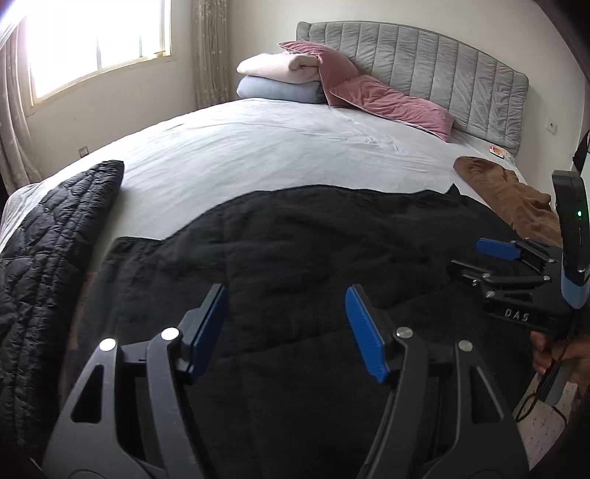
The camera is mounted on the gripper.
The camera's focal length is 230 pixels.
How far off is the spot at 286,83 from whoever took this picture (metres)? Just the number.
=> 1.118
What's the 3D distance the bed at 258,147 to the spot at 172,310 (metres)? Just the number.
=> 0.489
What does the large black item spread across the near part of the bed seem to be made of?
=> It seems to be made of soft, padded fabric.
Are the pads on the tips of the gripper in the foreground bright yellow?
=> No, they are blue.
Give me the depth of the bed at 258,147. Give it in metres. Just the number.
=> 0.570
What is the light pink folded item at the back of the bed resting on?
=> A blue-grey folded item or pillow
